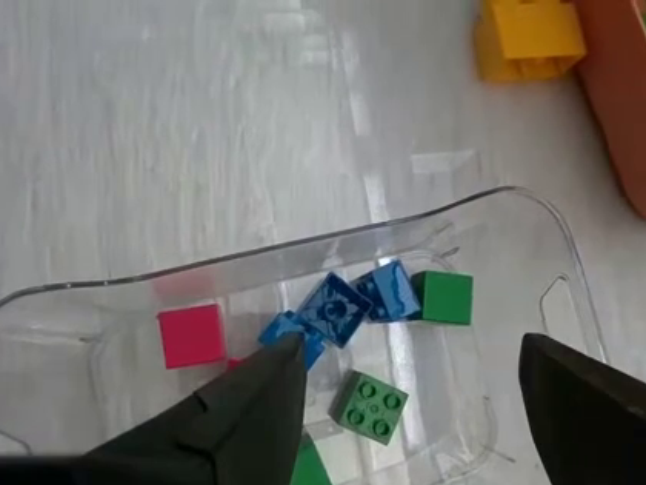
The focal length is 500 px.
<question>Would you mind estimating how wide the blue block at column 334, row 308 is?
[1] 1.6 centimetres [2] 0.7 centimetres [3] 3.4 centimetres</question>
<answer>3</answer>
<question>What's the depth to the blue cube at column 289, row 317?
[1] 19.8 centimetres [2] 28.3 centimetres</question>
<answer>2</answer>
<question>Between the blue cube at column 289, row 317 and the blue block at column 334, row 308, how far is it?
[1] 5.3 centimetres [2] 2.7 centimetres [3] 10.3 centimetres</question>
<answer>2</answer>
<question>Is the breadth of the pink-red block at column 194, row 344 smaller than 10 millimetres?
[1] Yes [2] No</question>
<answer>2</answer>
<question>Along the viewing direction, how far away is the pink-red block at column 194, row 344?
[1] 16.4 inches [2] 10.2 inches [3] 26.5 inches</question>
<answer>2</answer>
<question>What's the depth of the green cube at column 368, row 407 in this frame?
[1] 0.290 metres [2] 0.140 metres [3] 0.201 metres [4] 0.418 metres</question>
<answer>1</answer>
